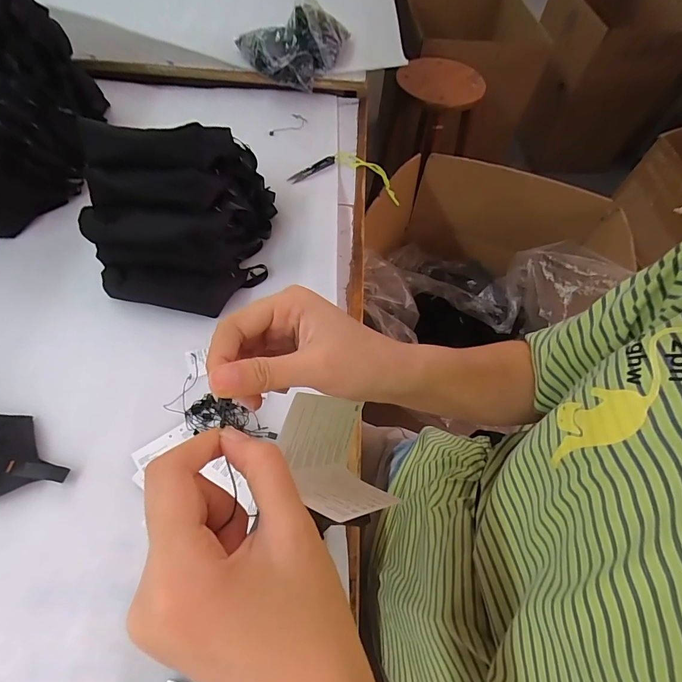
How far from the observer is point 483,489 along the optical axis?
1.084 ft

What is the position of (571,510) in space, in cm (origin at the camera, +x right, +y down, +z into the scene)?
(14.4, 10.7, 23.6)

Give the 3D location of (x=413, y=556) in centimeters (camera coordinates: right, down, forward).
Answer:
(7.3, 21.9, 38.0)

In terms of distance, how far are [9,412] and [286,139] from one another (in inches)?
25.52

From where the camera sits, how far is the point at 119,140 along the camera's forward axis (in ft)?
1.455

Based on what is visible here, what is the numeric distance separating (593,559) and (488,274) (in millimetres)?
1142

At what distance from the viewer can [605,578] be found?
199mm

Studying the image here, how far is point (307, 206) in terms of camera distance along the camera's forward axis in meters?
0.622

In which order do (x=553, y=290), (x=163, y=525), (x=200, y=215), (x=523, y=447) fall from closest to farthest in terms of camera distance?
1. (x=163, y=525)
2. (x=523, y=447)
3. (x=200, y=215)
4. (x=553, y=290)

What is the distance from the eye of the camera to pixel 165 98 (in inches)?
31.21

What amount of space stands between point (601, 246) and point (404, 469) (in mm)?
940

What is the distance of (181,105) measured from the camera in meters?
0.794

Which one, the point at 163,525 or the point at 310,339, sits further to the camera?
the point at 310,339

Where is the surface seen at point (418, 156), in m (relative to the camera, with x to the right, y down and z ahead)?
(0.205, -0.493, 1.027)

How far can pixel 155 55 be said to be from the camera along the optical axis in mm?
752

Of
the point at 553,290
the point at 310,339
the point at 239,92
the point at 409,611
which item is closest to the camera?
the point at 310,339

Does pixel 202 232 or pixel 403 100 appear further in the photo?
pixel 403 100

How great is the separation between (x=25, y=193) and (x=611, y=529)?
79.5 cm

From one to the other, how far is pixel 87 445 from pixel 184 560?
0.386m

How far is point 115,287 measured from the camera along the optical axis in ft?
1.668

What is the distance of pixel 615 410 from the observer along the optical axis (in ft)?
0.727

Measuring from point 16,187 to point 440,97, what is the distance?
111.6 centimetres

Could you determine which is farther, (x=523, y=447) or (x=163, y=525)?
(x=523, y=447)
